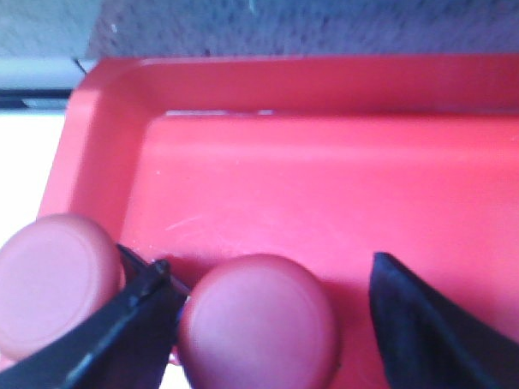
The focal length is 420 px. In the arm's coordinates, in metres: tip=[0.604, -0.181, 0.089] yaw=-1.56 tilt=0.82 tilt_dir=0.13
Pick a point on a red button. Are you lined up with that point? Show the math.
Red button: pixel (258, 321)
Going straight down, the gripper lands at: (278, 289)
Error right in the picture ≈ -0.002 m
Error up in the picture ≈ -0.011 m
Picture right, in the arm's axes = (cos(yaw), sin(yaw)) = (cos(-1.56), sin(-1.56)) = (0.011, -1.000)
Picture up, in the arm's axes = (-sin(yaw), cos(yaw)) = (1.000, 0.011)
Move = error right * picture right + error up * picture up = -0.002 * (0.011, -1.000) + (-0.011) * (1.000, 0.011) = (-0.011, 0.002) m
New position = tip + move = (0.604, -0.181) + (-0.011, 0.002) = (0.593, -0.179) m
Length of the move = sqrt((-0.011)^2 + 0.002^2) = 0.011 m
Lined up (within 0.02 m)? 0.011 < 0.02, so yes
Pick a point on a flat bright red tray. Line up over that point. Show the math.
Flat bright red tray: pixel (339, 175)
Going straight down, the gripper lands at: (278, 289)
Error right in the picture ≈ 0.023 m
Error up in the picture ≈ 0.060 m
Picture right, in the arm's axes = (cos(yaw), sin(yaw)) = (cos(-1.56), sin(-1.56)) = (0.011, -1.000)
Picture up, in the arm's axes = (-sin(yaw), cos(yaw)) = (1.000, 0.011)
Move = error right * picture right + error up * picture up = 0.023 * (0.011, -1.000) + 0.060 * (1.000, 0.011) = (0.060, -0.022) m
New position = tip + move = (0.604, -0.181) + (0.060, -0.022) = (0.664, -0.203) m
Length of the move = sqrt(0.060^2 + (-0.022)^2) = 0.064 m
Already lined up (within 0.02 m)? 0.064 >= 0.02, so no
